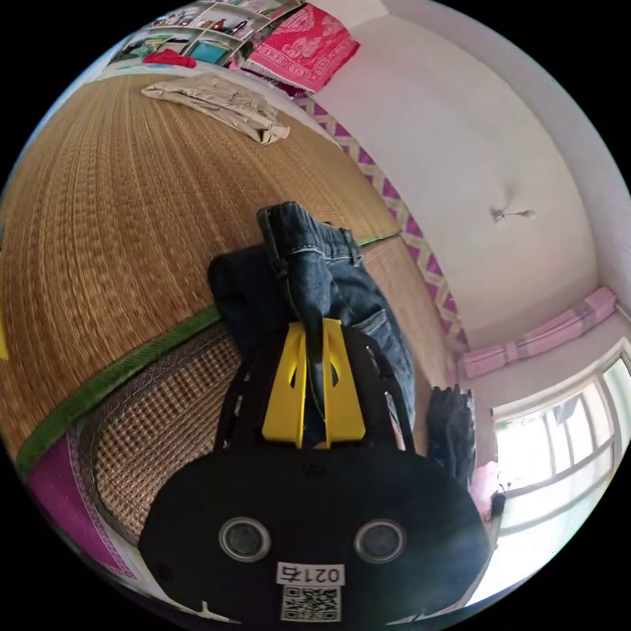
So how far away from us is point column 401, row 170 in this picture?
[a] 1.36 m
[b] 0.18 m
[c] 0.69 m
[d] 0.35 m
a
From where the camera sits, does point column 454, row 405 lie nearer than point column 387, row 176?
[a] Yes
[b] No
a
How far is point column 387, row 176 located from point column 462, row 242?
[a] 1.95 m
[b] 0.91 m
b
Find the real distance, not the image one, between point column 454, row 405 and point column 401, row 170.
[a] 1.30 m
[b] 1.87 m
b
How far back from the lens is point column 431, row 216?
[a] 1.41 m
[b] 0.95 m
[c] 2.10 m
a
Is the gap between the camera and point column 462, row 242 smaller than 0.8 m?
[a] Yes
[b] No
b
